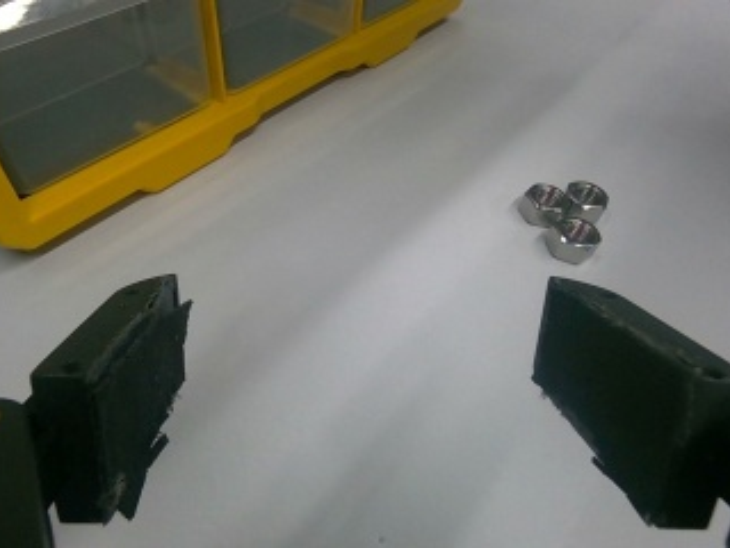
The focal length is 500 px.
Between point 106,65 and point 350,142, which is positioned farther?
point 350,142

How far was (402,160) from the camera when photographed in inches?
11.63

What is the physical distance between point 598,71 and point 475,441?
0.320 m

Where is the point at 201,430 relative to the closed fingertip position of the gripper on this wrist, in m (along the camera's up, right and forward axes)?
(-0.051, -0.059, 0.066)

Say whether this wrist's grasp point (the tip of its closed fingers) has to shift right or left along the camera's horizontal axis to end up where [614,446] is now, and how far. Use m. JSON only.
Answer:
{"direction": "right", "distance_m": 0.041}

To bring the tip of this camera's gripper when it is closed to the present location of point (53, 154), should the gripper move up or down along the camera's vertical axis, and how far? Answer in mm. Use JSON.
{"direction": "up", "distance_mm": 62}

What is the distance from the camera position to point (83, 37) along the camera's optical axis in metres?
0.193

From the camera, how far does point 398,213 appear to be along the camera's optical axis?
266 millimetres

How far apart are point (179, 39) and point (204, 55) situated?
1.8cm

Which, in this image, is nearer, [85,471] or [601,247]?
[85,471]

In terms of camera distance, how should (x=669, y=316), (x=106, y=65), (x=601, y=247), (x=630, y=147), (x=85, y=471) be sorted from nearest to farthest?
(x=85, y=471)
(x=106, y=65)
(x=669, y=316)
(x=601, y=247)
(x=630, y=147)

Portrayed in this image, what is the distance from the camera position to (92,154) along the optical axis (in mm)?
226

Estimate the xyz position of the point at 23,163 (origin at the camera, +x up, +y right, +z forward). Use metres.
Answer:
(0.048, -0.148, 0.201)

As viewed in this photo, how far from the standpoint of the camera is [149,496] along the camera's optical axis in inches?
6.39

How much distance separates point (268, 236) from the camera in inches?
9.69

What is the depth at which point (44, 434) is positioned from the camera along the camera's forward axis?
6.2 centimetres

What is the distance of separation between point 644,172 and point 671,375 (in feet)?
0.912

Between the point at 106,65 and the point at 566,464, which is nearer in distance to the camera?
the point at 566,464

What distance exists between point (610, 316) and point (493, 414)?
4.86 inches

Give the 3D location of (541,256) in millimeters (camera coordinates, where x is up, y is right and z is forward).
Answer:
(9, 87, 256)

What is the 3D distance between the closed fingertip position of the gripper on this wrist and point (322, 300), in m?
0.112

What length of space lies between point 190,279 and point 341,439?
0.101 m

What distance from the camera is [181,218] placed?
24.8 cm

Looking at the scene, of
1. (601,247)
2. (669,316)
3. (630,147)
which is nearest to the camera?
(669,316)

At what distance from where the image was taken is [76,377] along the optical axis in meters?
0.061

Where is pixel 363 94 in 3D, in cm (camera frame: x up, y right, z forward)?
(12.2, -0.2, 33.8)

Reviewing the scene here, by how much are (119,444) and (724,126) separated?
1.349ft
